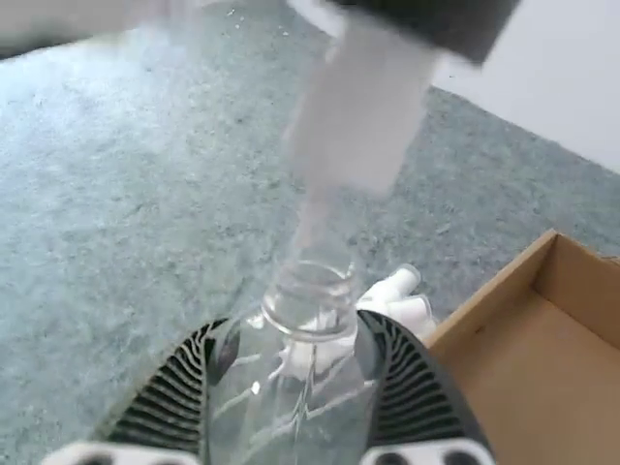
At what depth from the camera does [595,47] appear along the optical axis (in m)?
0.423

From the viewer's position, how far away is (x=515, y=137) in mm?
474

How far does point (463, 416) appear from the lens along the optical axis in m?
0.084

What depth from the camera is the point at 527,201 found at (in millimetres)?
411

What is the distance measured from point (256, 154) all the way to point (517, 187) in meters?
0.251

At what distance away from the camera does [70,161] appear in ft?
1.209

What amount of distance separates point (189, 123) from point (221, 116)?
3.1 centimetres

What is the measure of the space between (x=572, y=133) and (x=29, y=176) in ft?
1.739

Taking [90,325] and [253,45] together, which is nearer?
[90,325]

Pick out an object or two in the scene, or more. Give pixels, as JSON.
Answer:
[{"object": "open bottle", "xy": [291, 412]}]

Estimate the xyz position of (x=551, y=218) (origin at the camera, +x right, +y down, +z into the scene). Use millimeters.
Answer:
(210, -13, 397)

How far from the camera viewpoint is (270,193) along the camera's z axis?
1.159 feet

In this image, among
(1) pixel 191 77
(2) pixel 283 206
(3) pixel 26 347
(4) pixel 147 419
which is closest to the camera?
(4) pixel 147 419

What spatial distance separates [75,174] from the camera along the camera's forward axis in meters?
0.357

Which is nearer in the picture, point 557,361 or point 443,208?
point 557,361

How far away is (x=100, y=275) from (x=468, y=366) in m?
0.252

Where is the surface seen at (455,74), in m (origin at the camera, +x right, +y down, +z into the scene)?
(0.167, -0.195, 0.536)

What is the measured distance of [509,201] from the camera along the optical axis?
0.410 metres
